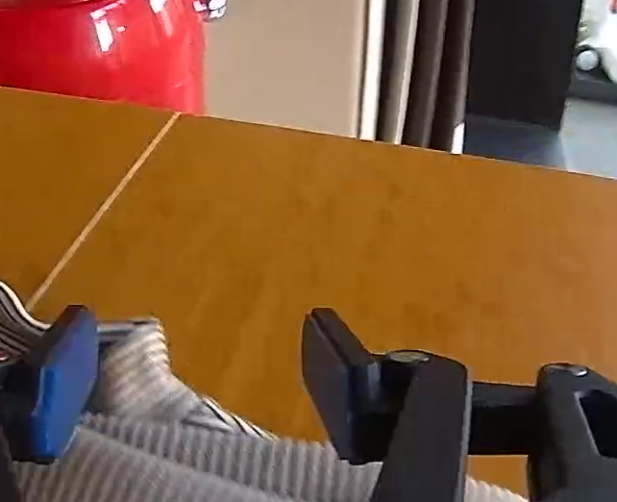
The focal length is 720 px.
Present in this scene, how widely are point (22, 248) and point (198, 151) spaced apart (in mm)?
113

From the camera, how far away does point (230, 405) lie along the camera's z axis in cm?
25.6

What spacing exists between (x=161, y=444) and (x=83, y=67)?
386 millimetres

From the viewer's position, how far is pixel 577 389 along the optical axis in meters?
0.091

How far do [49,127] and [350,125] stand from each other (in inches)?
20.39

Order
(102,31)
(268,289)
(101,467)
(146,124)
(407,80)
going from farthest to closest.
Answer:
(407,80) → (102,31) → (146,124) → (268,289) → (101,467)

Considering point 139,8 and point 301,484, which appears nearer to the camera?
point 301,484

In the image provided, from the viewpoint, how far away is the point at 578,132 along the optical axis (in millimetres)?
1477

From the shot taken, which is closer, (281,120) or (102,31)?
(102,31)

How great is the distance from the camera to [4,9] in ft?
1.561

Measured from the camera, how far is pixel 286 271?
312mm

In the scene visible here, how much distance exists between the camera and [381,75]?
0.993m

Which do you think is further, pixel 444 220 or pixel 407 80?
pixel 407 80

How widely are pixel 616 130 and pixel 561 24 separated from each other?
343 mm

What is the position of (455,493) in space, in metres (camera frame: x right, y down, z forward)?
(0.015, 0.025, 0.070)

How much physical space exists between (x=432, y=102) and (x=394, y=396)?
987 millimetres

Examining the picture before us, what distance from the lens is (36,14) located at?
0.480 m

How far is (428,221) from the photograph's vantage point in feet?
1.123

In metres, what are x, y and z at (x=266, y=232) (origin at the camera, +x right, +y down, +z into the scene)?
(-0.019, -0.009, 0.333)

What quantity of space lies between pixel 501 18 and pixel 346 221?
105.3 centimetres

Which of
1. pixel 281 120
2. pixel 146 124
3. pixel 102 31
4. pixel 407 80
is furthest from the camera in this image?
pixel 407 80

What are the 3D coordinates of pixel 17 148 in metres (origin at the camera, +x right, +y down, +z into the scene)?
(-0.162, -0.056, 0.376)

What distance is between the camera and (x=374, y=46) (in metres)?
0.844
